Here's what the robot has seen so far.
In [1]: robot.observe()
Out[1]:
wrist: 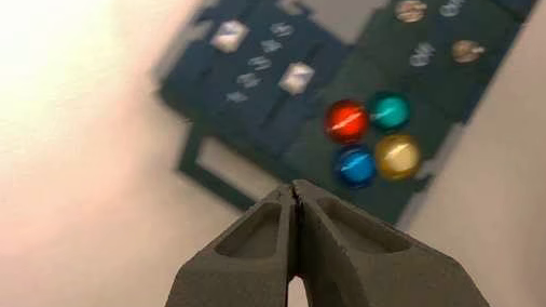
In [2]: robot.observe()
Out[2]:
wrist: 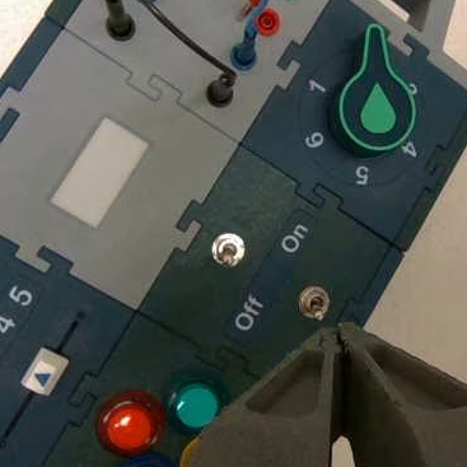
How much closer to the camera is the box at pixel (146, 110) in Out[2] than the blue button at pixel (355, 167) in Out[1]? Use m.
0.059
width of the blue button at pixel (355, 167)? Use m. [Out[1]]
0.026
